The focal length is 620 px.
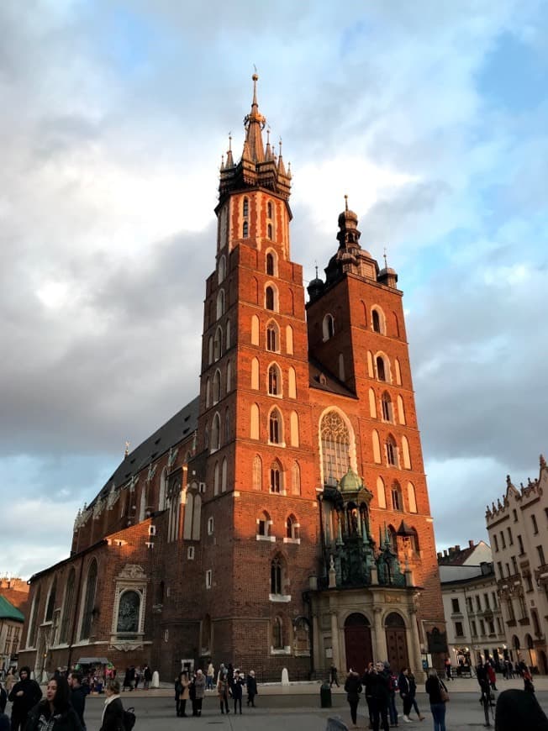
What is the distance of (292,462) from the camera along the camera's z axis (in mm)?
35312

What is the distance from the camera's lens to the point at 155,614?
3519cm

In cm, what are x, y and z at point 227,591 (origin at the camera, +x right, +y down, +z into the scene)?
(-233, 1125, 3095)

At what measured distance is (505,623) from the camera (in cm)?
4506

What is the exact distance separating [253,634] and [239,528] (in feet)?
16.7

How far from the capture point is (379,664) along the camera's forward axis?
17.3 m

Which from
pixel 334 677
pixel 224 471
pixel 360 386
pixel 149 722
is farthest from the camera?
pixel 360 386

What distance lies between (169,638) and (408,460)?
18.1m

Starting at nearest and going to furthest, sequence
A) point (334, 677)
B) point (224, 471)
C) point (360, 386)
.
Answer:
point (334, 677)
point (224, 471)
point (360, 386)

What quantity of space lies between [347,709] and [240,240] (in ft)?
101

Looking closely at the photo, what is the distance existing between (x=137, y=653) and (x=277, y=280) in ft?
78.5

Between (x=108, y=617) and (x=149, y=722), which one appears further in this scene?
(x=108, y=617)

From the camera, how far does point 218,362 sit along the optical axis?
38844mm

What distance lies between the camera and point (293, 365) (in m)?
38.5

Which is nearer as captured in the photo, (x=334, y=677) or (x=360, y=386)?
(x=334, y=677)

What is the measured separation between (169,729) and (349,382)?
96.1 feet

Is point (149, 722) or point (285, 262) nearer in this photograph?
point (149, 722)

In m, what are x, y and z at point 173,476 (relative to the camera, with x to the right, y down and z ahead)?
(-6.14, 6.80, 37.94)

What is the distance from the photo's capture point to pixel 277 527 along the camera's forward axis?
33062 millimetres

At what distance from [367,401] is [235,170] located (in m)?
19.8

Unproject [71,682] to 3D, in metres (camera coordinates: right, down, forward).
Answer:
(-2.72, 4.27, 8.35)

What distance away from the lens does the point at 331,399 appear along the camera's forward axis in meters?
39.1

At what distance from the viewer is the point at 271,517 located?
3312 centimetres
